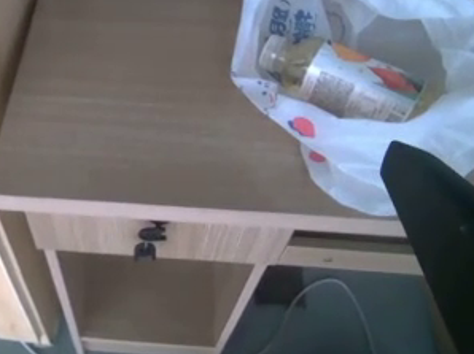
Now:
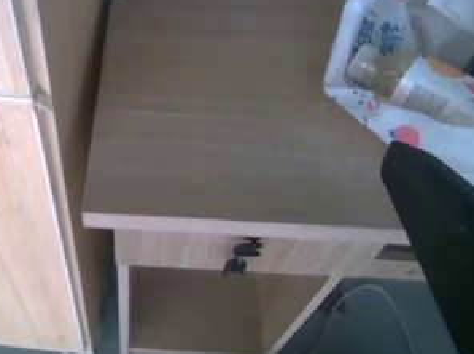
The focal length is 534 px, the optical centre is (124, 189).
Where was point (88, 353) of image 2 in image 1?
[43, 342]
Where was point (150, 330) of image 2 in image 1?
[102, 321]
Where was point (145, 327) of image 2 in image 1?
[97, 317]
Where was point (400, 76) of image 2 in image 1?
[307, 64]
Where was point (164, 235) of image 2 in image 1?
[73, 218]
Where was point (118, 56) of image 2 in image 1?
[40, 43]
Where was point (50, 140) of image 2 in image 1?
out of view
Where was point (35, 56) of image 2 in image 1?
out of view
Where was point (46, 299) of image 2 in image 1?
out of view
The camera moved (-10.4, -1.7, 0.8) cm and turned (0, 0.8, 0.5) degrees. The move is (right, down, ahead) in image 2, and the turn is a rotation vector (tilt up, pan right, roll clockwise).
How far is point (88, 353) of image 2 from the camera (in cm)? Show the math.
In image 1: (43, 342)
Lens distortion: small
Without the rotation = (43, 342) rotated by (0, -0.8, -0.5) degrees = (37, 343)
Shift in x = 37 - 88 = -51 px
Pixels from centre = 37 - 124 = -87 px
Depth = (focal length * move right - pixels from centre * move ahead) / shift = (534 * (-10.4) - (-87) * 0.8) / (-51) = (-5553.6 - (-69.6)) / (-51) = -5484 / (-51) = 107.5 cm
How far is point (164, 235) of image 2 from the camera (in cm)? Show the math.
In image 1: (73, 218)
Lens distortion: small
Without the rotation = (73, 218) rotated by (0, -0.8, -0.5) degrees = (66, 219)
Shift in x = 66 - 164 = -98 px
Pixels from centre = 66 - 124 = -58 px
Depth = (focal length * move right - pixels from centre * move ahead) / shift = (534 * (-10.4) - (-58) * 0.8) / (-98) = (-5553.6 - (-46.4)) / (-98) = -5507.2 / (-98) = 56.2 cm
